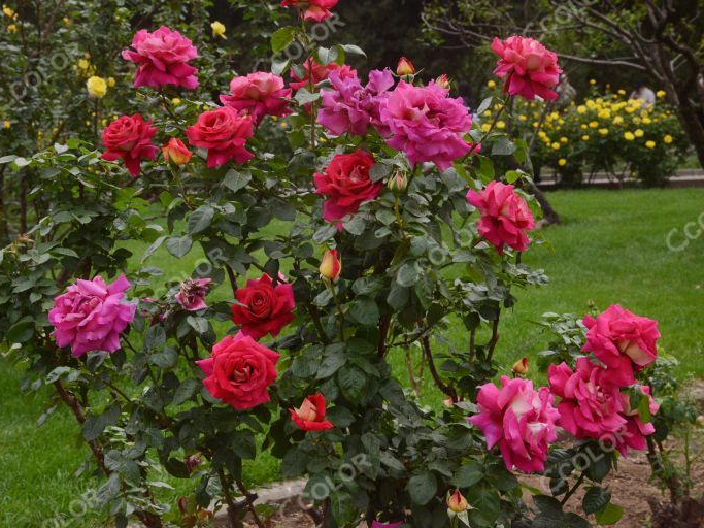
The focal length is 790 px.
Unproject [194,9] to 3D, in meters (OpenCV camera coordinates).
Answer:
(-1.01, -1.62, 5.03)

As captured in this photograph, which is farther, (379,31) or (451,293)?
(379,31)

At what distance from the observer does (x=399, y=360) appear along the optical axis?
14.1ft

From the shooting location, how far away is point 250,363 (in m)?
1.45

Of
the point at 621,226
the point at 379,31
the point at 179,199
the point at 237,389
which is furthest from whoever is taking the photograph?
the point at 379,31

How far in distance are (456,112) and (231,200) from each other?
1.69 ft

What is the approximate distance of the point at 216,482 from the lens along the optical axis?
2146 mm

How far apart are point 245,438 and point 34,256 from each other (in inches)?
25.8

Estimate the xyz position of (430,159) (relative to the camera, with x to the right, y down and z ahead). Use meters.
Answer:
(0.15, -0.20, 1.49)

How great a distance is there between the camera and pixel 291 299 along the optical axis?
164 centimetres

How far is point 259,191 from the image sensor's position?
179 centimetres

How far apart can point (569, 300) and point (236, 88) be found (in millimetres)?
4129

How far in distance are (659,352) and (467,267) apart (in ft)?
4.69

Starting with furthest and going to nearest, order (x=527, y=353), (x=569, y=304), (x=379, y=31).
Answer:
(x=379, y=31) > (x=569, y=304) > (x=527, y=353)

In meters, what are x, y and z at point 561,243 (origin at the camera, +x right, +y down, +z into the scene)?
(2.02, -0.19, 7.64)

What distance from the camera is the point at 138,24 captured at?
508 cm

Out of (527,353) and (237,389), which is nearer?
(237,389)

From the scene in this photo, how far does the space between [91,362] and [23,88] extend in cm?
340

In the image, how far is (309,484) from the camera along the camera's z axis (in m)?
1.52

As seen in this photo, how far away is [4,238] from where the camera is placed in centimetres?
540

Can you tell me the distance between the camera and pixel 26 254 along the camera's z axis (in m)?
1.87

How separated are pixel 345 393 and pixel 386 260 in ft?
1.14
